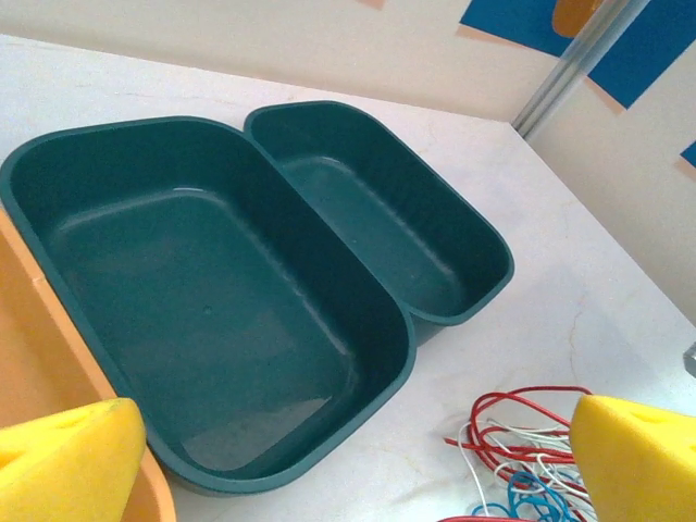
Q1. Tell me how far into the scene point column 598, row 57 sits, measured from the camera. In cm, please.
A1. 71

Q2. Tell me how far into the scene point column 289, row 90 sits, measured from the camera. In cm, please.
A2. 54

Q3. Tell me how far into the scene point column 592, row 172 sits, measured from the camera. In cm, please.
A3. 73

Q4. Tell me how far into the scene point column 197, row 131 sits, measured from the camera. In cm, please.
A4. 32

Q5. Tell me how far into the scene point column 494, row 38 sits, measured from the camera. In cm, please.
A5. 64

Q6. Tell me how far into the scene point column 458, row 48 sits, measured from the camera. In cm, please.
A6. 63

